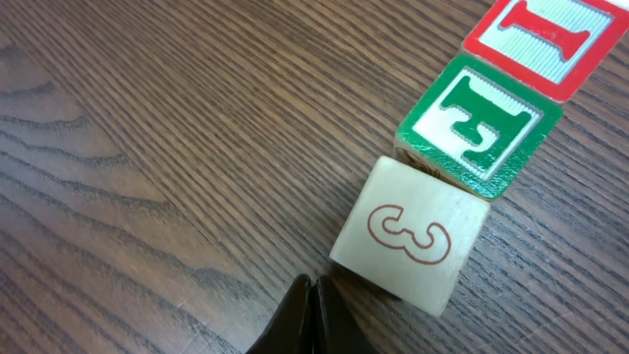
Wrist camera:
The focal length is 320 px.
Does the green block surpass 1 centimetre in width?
yes
